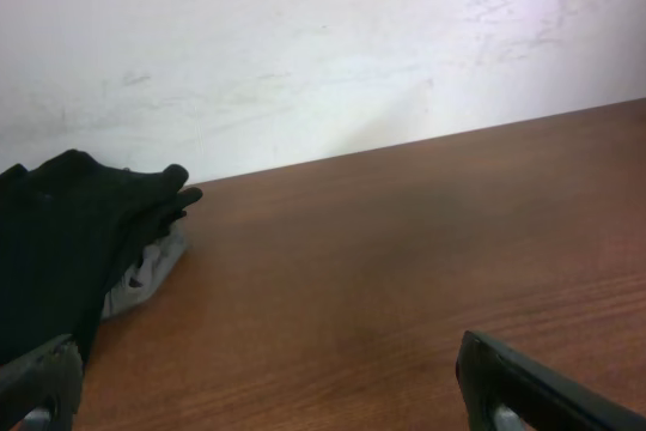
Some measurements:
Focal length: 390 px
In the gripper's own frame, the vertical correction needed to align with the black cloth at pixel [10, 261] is 11.0 cm down.
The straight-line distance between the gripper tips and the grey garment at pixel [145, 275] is 30.6 cm.
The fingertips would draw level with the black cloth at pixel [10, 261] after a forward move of 21.1 cm.
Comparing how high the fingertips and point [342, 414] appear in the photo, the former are higher.
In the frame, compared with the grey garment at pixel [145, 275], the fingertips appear lower.
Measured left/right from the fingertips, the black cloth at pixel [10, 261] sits 22.7 cm left.
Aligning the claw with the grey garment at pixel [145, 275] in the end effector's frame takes 12.3 cm left and 14.4 cm down.
